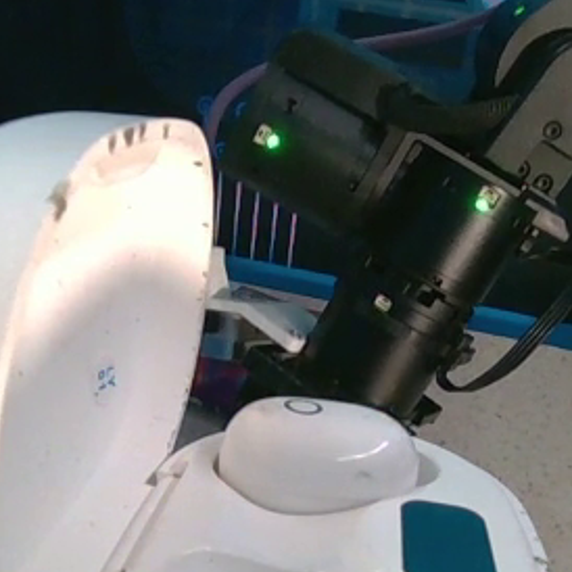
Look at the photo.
[request] The lid is not as close as the earbud seen at x=301, y=456 to which side edge of the photo, right or left?
A: right B: left
[reply] A: right
[request] Were the earbud seen at x=301, y=456 and the lid swapped, would the camera then see the earbud seen at x=301, y=456 to the right or left of the lid?
A: right B: left
[reply] B: left
